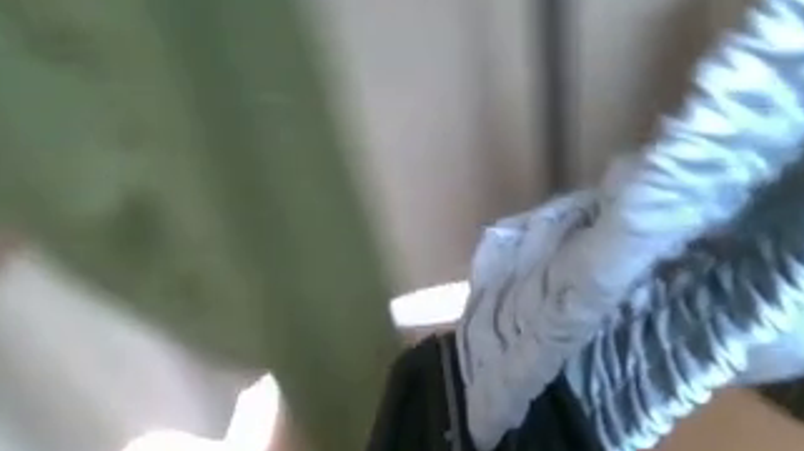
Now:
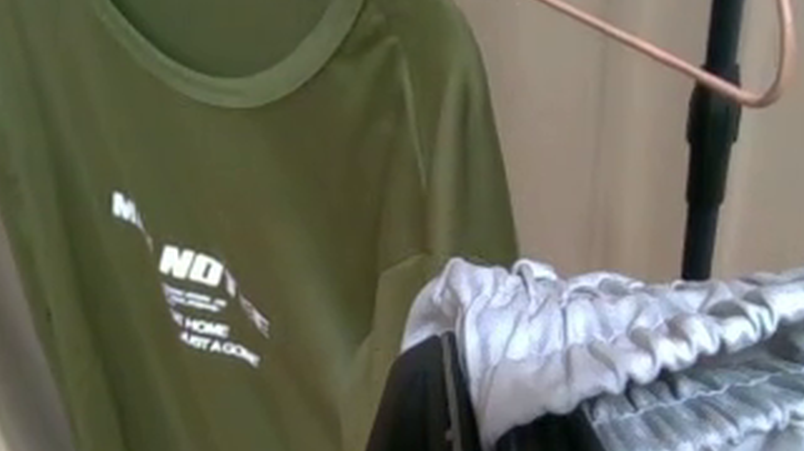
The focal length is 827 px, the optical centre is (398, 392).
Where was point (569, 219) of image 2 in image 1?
out of view
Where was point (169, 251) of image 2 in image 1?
out of view
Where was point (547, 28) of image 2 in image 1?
out of view
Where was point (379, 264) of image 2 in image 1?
out of view
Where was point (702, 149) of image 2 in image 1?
out of view
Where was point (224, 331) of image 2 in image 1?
out of view
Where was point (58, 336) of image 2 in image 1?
out of view
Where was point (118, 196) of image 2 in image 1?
out of view
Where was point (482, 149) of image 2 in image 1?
out of view
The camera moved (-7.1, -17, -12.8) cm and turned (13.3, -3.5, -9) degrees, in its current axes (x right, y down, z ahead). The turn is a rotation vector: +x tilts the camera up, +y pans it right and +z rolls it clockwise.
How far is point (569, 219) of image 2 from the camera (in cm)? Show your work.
In image 1: out of view, so can't triangulate
Depth by eye ≈ 79.4 cm
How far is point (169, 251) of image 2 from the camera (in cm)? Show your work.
In image 1: out of view, so can't triangulate
Depth by eye ≈ 48.2 cm
